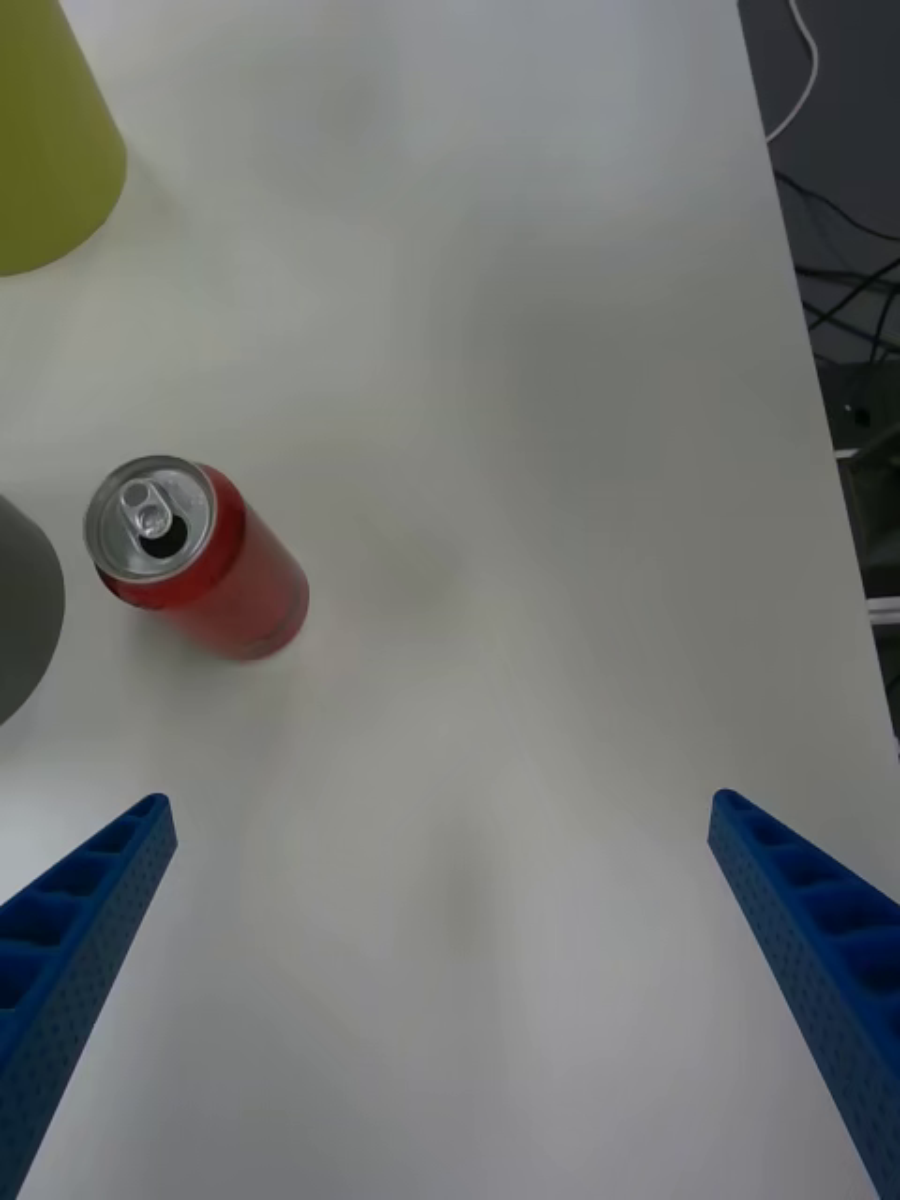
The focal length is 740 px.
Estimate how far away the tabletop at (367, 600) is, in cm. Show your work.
True span ≈ 44.0 cm
Edges: (68, 600), (863, 600)
Span in pixels = 863 - 68 = 795 px
Depth = focal length × true span / span in pixels = 740 × 44.0 / 795 = 41.0 cm
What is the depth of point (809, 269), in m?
1.38
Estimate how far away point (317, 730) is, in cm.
38.9
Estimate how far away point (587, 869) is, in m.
0.36
